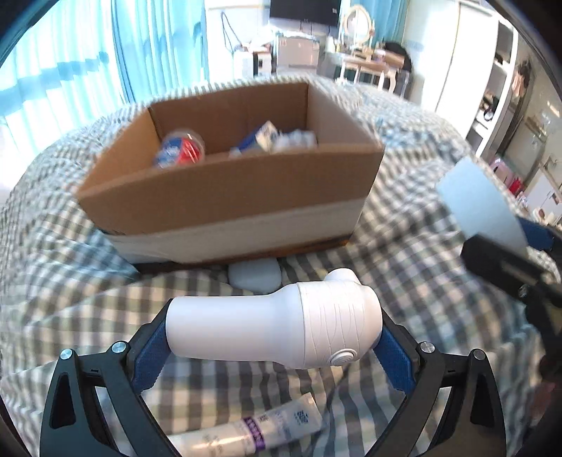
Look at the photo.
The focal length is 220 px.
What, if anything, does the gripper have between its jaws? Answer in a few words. A white plastic bottle
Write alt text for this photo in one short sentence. A robot gripper holds a white bottle on its side above a checked bedspread, in front of an open box.
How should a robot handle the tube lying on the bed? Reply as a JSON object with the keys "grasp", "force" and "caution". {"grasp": "close the jaws across the middle of the tube's body", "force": "gentle", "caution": "squeezing hard could push out the contents, and the jaws could catch the fabric underneath"}
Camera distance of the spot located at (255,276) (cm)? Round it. Around 19 cm.
